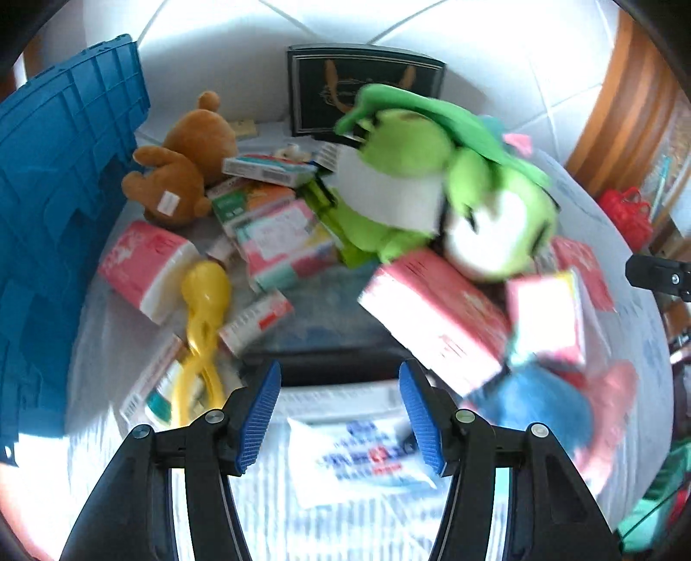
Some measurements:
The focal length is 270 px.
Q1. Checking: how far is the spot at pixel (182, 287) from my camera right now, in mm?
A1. Roughly 222 mm.

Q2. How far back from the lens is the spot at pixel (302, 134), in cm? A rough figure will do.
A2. Roughly 43 cm.

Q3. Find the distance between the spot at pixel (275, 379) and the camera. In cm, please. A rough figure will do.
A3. Roughly 11 cm.

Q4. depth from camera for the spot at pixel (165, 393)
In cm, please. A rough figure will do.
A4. Roughly 17 cm.

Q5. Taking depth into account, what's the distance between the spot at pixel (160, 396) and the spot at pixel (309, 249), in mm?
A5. Roughly 186 mm.

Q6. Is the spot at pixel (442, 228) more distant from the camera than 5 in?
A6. Yes.

